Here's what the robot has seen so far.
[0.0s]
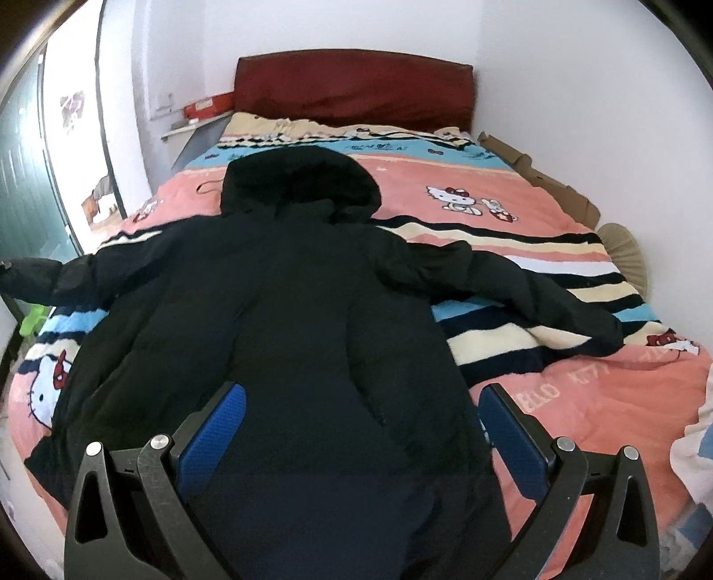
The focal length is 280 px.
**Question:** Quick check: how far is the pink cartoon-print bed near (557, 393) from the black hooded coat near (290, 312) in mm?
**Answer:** Straight line: 347 millimeters.

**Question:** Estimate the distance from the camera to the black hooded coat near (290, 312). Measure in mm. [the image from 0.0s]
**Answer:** Close to 329 millimeters.

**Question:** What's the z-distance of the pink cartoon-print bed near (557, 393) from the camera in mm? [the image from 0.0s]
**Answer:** I'd estimate 262 millimeters.

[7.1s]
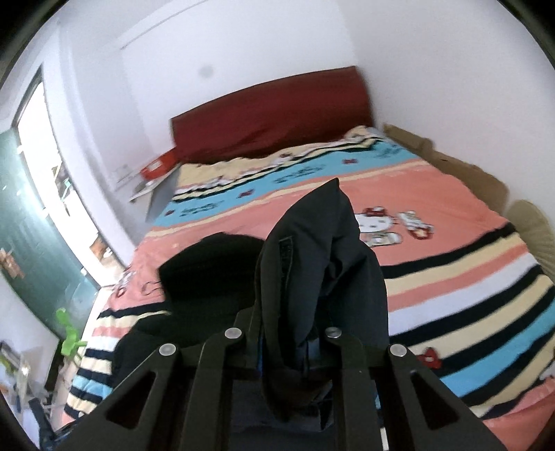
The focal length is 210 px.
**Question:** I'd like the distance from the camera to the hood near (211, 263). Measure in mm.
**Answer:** It's about 468 millimeters away.

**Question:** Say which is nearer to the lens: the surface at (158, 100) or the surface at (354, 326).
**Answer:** The surface at (354, 326) is in front.

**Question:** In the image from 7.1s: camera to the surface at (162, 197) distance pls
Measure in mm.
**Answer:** Roughly 1405 millimeters.

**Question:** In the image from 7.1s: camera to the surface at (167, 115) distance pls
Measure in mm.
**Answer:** 1330 millimeters, roughly.

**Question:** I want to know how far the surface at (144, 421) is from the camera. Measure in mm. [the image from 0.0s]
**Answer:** Its depth is about 182 millimeters.

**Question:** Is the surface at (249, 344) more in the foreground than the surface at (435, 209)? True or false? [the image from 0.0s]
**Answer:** true

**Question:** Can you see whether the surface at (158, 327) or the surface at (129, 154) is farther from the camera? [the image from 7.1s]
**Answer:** It would be the surface at (129, 154).

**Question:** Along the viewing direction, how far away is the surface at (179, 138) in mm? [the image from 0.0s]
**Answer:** 1034 millimeters from the camera.

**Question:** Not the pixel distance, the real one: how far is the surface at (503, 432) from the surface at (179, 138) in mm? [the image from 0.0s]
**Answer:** Roughly 1682 millimeters.

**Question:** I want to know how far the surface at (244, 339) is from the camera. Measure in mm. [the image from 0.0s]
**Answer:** I'd estimate 286 millimeters.

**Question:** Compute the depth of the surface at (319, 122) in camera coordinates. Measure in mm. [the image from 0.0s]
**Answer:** Around 1339 millimeters.

